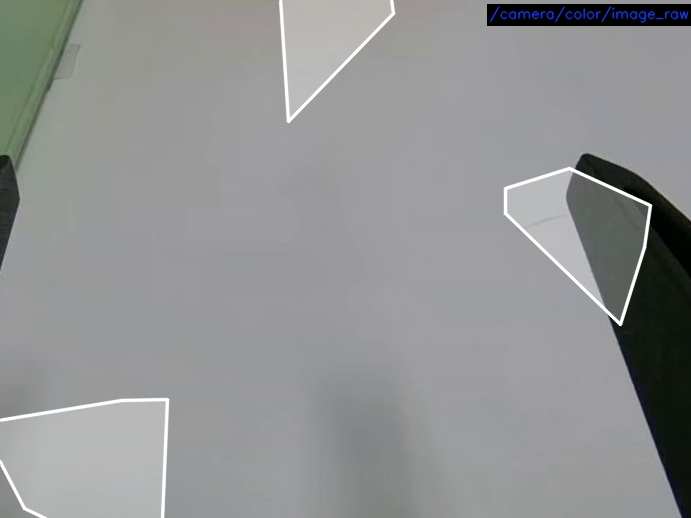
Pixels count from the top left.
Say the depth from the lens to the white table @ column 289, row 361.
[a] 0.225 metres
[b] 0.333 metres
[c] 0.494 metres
[a] 0.225 metres

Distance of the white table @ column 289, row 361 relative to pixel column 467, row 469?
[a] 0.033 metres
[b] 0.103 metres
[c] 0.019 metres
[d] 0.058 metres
[d] 0.058 metres

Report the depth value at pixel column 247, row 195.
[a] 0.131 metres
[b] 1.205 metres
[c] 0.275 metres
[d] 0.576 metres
[c] 0.275 metres

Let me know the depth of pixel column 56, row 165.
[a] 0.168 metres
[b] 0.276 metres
[b] 0.276 metres

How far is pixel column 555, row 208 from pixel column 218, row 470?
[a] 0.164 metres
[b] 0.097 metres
[a] 0.164 metres

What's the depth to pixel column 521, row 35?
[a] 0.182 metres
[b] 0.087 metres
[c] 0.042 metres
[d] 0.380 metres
[d] 0.380 metres

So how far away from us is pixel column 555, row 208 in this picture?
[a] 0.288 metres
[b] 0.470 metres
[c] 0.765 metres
[a] 0.288 metres

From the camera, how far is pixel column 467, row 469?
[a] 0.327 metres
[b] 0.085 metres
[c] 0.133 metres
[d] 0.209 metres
[d] 0.209 metres

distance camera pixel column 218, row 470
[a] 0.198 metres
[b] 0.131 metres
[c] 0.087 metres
[a] 0.198 metres

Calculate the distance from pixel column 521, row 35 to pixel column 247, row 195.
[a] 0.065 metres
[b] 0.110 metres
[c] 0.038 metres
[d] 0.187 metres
[d] 0.187 metres

